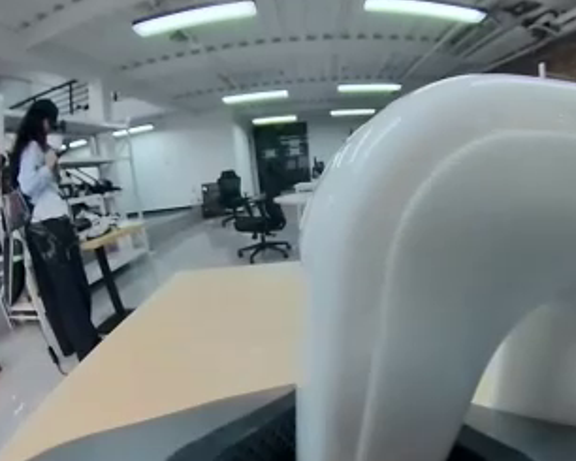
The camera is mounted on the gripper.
Find the distance between the curved white handle at (475, 298) and point (123, 416). Tell me briefly.
Answer: About 43cm.
need distance point (202, 36) to point (110, 226)
Tell me briefly.
Answer: Approximately 280cm.
How much distance lies between point (381, 51) and point (264, 253), point to point? Tell me briefly.
Answer: I get 365cm.
ok so the curved white handle at (475, 298) and point (270, 207), which one is further away from the camera in this shot
Tell me briefly.
Answer: It's point (270, 207).
What's the camera's distance to point (110, 226)? Tell me briefly.
Answer: It's roughly 201cm from the lens.
Point (213, 127) from point (270, 207), distance? Tell me briefly.
Answer: It comes to 255cm.
Camera-to-point (202, 36) range? Tell me briefly.
Answer: About 335cm.
